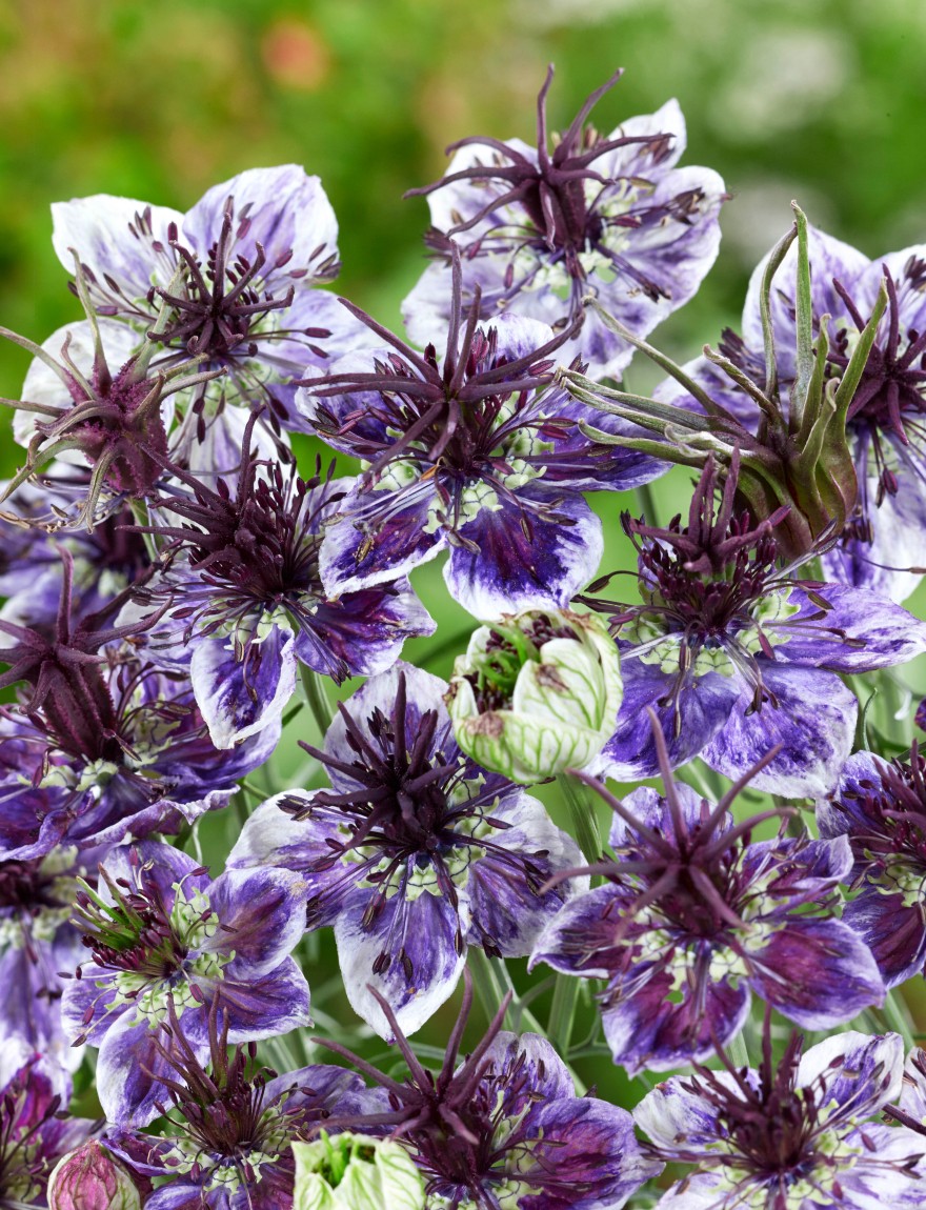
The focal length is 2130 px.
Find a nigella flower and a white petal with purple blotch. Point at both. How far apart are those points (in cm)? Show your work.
Nigella flower: pixel (410, 849), depth ~ 25.2 cm
White petal with purple blotch: pixel (240, 690), depth ~ 25.7 cm
Offset in the image plane ~ 2.8 cm
Depth offset = 25.7 - 25.2 = 0.5 cm
Distance = sqrt(offset in the image plane**2 + depth offset**2) = sqrt(2.8**2 + 0.5**2) = 2.8 cm
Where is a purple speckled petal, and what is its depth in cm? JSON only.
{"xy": [794, 728], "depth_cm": 24.8}
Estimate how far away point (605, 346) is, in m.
0.286
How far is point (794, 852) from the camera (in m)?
0.239
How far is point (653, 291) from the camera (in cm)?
28.9
